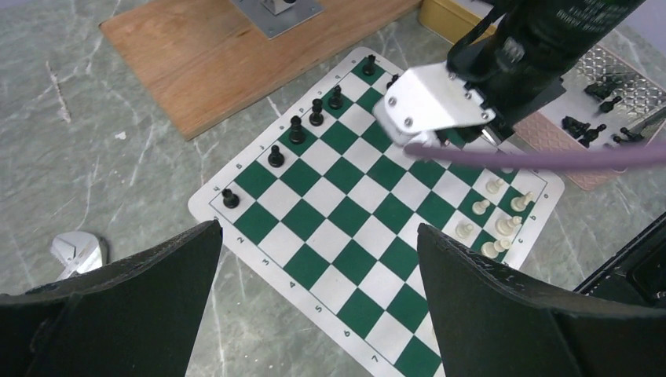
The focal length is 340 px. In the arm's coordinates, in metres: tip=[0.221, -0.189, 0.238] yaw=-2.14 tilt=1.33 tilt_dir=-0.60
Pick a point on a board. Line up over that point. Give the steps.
Board: pixel (320, 225)
Where the gripper would land: (302, 300)
Gap right in the picture ≈ 0.015 m
Gap up in the picture ≈ 0.080 m
Picture right, in the arm's axes = (cos(yaw), sin(yaw)) = (cos(-2.14), sin(-2.14)) = (-0.539, -0.842)
Picture up, in the arm's axes = (-sin(yaw), cos(yaw)) = (0.842, -0.539)
Move = gap right * picture right + gap up * picture up = 0.015 * (-0.539, -0.842) + 0.080 * (0.842, -0.539) = (0.059, -0.056) m
Target = tip + move = (0.221, -0.189) + (0.059, -0.056) = (0.280, -0.245) m
Length of the move = sqrt(0.059^2 + (-0.056)^2) = 0.081 m
Lined up already (within 0.02 m)? 0.081 >= 0.02, so no
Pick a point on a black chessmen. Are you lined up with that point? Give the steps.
Black chessmen: pixel (229, 198)
Where the gripper would land: (302, 300)
Gap right in the picture ≈ -0.084 m
Gap up in the picture ≈ 0.101 m
Picture right, in the arm's axes = (cos(yaw), sin(yaw)) = (cos(-2.14), sin(-2.14)) = (-0.539, -0.842)
Picture up, in the arm's axes = (-sin(yaw), cos(yaw)) = (0.842, -0.539)
Move = gap right * picture right + gap up * picture up = -0.084 * (-0.539, -0.842) + 0.101 * (0.842, -0.539) = (0.130, 0.016) m
Target = tip + move = (0.221, -0.189) + (0.130, 0.016) = (0.351, -0.173) m
Length of the move = sqrt(0.130^2 + 0.016^2) = 0.131 m
Lined up (within 0.02 m)? 0.131 >= 0.02, so no
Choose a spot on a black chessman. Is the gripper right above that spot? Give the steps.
Black chessman: pixel (315, 117)
Where the gripper would land: (302, 300)
Gap right in the picture ≈ 0.005 m
Gap up in the picture ≈ 0.217 m
Picture right, in the arm's axes = (cos(yaw), sin(yaw)) = (cos(-2.14), sin(-2.14)) = (-0.539, -0.842)
Picture up, in the arm's axes = (-sin(yaw), cos(yaw)) = (0.842, -0.539)
Move = gap right * picture right + gap up * picture up = 0.005 * (-0.539, -0.842) + 0.217 * (0.842, -0.539) = (0.180, -0.121) m
Target = tip + move = (0.221, -0.189) + (0.180, -0.121) = (0.401, -0.310) m
Length of the move = sqrt(0.180^2 + (-0.121)^2) = 0.217 m
Lined up (within 0.02 m)? 0.217 >= 0.02, so no
